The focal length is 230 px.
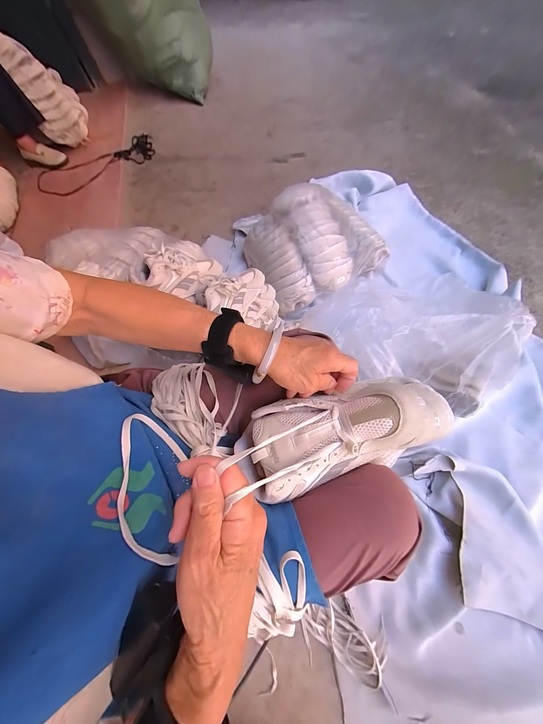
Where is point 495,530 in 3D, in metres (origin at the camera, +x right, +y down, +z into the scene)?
(0.526, 0.396, 0.547)

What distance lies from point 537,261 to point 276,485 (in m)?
1.364

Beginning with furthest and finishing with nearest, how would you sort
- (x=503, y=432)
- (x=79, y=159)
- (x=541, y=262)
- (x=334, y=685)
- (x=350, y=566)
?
(x=79, y=159)
(x=541, y=262)
(x=503, y=432)
(x=334, y=685)
(x=350, y=566)

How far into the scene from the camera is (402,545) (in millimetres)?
243

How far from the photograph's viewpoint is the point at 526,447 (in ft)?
2.096

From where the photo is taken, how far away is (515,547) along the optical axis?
531mm

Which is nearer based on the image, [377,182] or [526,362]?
[526,362]

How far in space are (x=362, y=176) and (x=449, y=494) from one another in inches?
47.83

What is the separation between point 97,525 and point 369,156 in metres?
1.569

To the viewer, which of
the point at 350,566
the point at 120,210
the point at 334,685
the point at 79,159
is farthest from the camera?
the point at 79,159

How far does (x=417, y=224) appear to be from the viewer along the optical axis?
38.89 inches

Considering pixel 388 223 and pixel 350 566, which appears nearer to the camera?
pixel 350 566

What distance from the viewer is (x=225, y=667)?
141 millimetres

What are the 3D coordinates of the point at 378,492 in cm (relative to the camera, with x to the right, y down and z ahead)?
(12.1, 14.8, 26.4)

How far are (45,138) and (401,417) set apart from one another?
2.121 m

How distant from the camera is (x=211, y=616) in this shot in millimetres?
140

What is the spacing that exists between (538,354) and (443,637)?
0.850 meters

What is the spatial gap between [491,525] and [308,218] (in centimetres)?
96.0

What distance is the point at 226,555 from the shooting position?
0.496ft

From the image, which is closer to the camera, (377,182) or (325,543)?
(325,543)

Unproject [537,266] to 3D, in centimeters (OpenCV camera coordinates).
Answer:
(105.3, -37.7, 92.4)

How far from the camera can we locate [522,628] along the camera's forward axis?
0.531 metres

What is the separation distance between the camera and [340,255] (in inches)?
30.30
